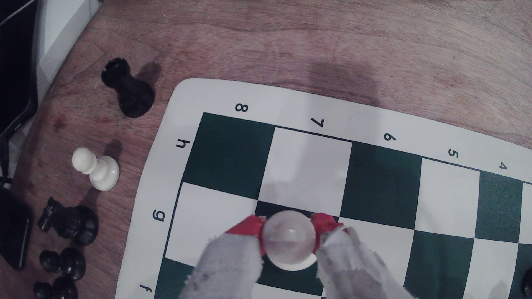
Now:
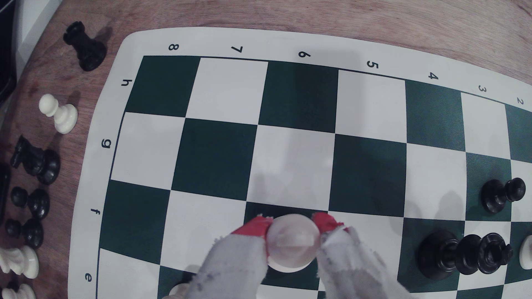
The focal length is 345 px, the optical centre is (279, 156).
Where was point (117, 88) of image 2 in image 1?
[171, 148]
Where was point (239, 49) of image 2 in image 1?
[320, 122]
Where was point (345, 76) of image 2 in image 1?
[427, 166]
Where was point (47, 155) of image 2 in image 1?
[82, 213]
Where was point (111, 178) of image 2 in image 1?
[166, 256]
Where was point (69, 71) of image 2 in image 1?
[105, 111]
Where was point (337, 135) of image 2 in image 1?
[415, 232]
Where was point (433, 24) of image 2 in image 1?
[505, 105]
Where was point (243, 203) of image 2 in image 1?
[318, 298]
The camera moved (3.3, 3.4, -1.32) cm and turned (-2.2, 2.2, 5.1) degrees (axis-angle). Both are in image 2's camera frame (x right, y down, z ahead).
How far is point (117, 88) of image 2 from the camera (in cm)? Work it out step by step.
Match in image 1: (171, 148)
Lens distortion: too large to triangulate
Estimated depth ≈ 17.1 cm
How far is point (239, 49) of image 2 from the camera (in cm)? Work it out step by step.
Match in image 1: (320, 122)
Lens distortion: too large to triangulate
Estimated depth ≈ 17.6 cm
